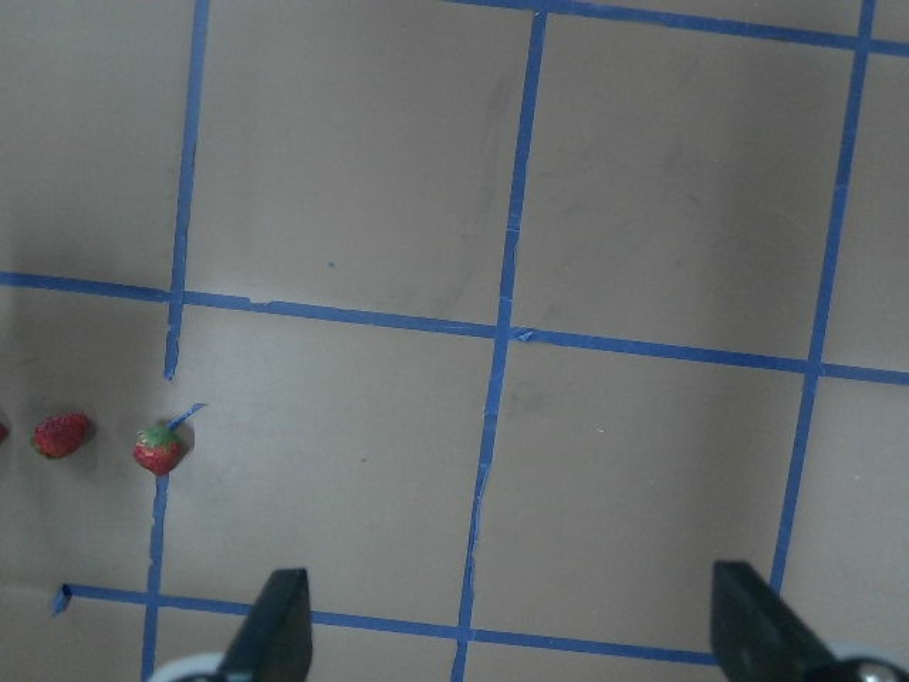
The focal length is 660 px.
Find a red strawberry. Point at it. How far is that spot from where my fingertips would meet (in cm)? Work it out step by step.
Where the fingertips would meet: at (506, 581), depth ≈ 16.0 cm
Red strawberry: at (58, 436), depth ≈ 47.2 cm
Ahead = object depth − fingertip depth = 47.2 − 16.0 = 31.2 cm
Right of the fingertips ≈ -29.8 cm
Down from the fingertips ≈ 0.9 cm
Straight-line distance = √(ahead² + right² + down²) = √(31.2² + (-29.8)² + 0.9²) = 43.2 cm
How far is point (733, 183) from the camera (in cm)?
48.8
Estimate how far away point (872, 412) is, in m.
0.502
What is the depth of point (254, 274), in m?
0.491
